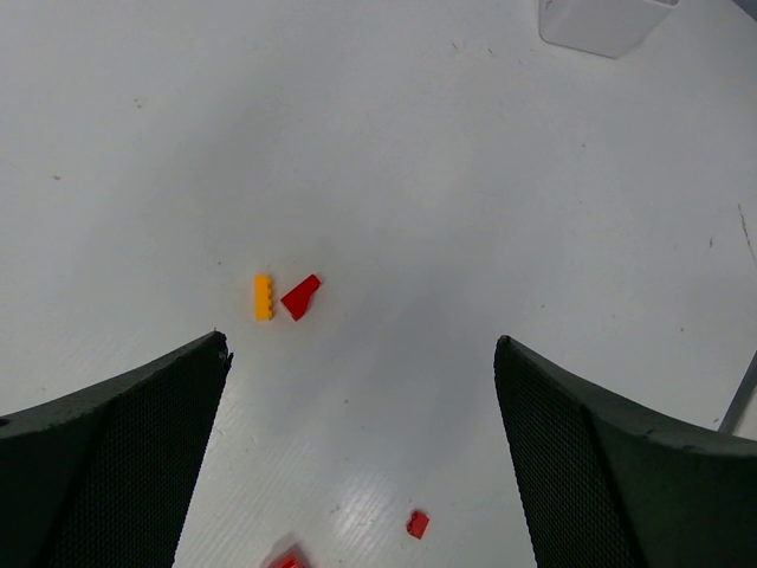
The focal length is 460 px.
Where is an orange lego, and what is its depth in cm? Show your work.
Position in the image: (263, 296)
Endpoints: (262, 274), (264, 319)
Span in the image = √((264 − 262)² + (319 − 274)²) = 45 px
Actual span ≈ 3.3 cm
Distance from the camera = focal length × actual span ÷ span in the image = 460 × 3.3 ÷ 45 = 33.7 cm
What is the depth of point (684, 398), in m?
0.405
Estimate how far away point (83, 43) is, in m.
0.358
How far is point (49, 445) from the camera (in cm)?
6.8
